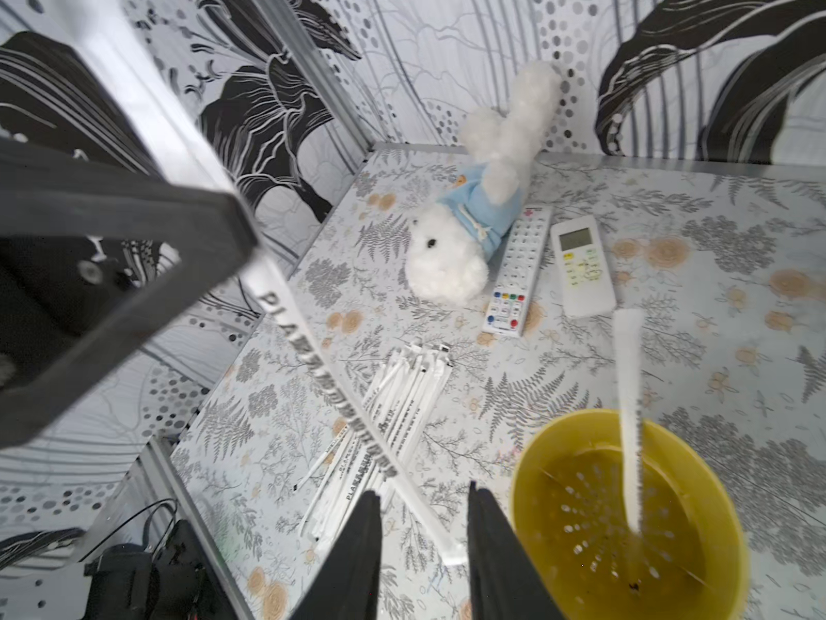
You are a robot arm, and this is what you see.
Prompt: If you slide a sheet of paper up over the printed photo from its bottom edge, which of the yellow cup located at (579, 431) or the soft toy located at (458, 229) gets hidden first?
Response: The yellow cup

Prompt: To make the long remote located at (527, 233) as far from the camera as the yellow cup located at (579, 431), which way would the long remote located at (527, 233) need to move, toward the camera or away from the camera?
Response: Toward the camera

Prompt: Sorting items by how far they are from the camera, farthest first, does the long remote located at (527, 233) come after the yellow cup located at (579, 431)?
Response: No

Prompt: If a wipe transition reveals the image starting from the left edge, is the gripper revealed after or before the long remote located at (527, 233)?
Response: Before

